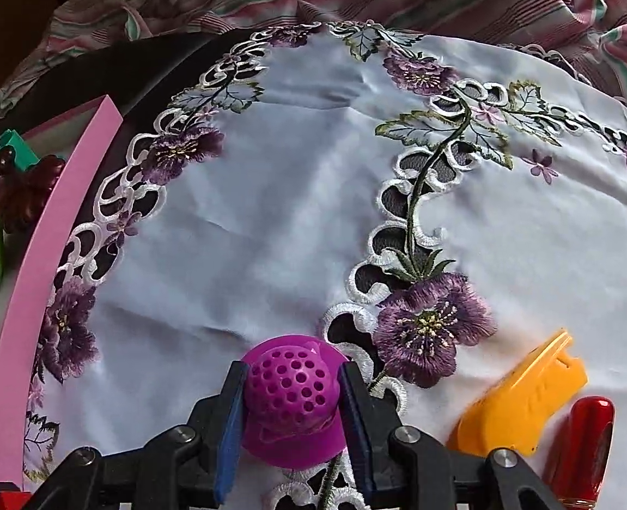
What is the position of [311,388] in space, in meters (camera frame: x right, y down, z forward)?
(0.000, 0.041, 0.099)

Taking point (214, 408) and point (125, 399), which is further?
point (125, 399)

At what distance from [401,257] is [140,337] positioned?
0.13m

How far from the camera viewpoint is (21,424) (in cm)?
11.1

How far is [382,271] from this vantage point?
0.16m

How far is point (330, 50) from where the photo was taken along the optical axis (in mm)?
264

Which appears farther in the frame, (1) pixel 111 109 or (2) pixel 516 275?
(1) pixel 111 109

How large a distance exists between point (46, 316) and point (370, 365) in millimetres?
184

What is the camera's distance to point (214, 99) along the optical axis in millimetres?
238

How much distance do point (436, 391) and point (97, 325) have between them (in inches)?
6.68

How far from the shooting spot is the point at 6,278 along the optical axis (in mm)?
167

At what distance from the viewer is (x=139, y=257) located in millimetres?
168

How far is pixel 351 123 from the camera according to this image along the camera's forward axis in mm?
210

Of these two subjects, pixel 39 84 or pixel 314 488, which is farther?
pixel 39 84

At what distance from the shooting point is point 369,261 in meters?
0.16

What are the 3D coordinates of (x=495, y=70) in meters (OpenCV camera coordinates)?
(0.170, -0.174, 0.242)

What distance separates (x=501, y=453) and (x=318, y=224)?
13.4 centimetres

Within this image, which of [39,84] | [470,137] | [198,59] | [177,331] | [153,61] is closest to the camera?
[177,331]

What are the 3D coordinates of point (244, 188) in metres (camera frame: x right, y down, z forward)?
(-0.039, -0.038, 0.188)

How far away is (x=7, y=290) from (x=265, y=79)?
25.7 cm

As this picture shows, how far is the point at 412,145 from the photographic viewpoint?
199 mm

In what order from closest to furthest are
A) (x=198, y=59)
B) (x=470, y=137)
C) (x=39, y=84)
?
(x=470, y=137)
(x=198, y=59)
(x=39, y=84)

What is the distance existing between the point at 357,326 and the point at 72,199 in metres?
0.20
